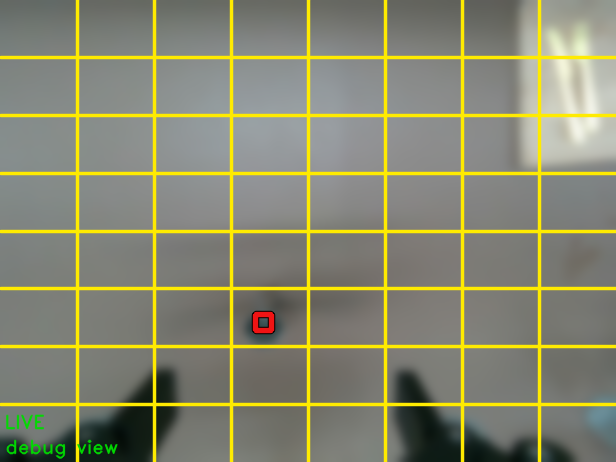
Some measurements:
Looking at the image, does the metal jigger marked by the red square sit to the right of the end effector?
No
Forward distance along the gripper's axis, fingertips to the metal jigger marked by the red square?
32.0 cm
